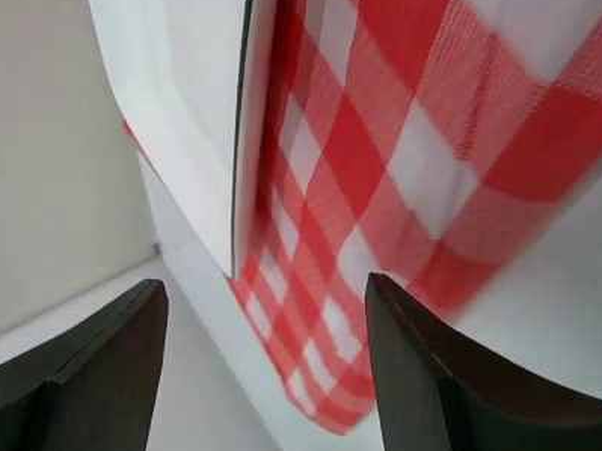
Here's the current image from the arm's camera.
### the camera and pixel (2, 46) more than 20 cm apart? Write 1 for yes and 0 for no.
1

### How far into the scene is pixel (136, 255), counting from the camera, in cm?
roughly 81.2 cm

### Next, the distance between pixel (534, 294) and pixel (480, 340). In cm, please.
roughly 4.1 cm

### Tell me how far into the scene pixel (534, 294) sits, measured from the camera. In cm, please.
roughly 16.8 cm

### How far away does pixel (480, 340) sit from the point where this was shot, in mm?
roughly 204 mm

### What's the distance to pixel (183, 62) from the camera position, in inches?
roughly 11.3 in

